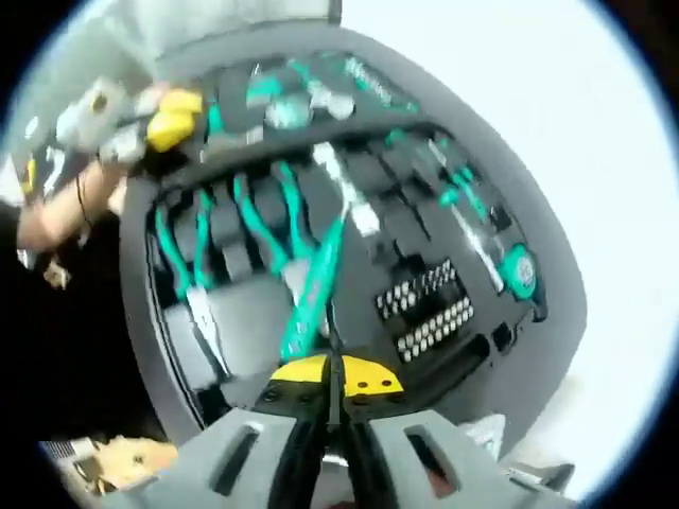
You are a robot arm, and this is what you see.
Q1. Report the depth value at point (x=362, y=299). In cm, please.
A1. 15.9 centimetres

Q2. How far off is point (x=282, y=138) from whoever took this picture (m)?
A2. 0.199 metres

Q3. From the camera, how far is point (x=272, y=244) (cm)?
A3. 16.5 centimetres

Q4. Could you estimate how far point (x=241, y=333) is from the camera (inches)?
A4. 5.5 inches

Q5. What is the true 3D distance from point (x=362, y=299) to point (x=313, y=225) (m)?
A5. 0.068 metres

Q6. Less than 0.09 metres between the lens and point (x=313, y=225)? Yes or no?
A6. no

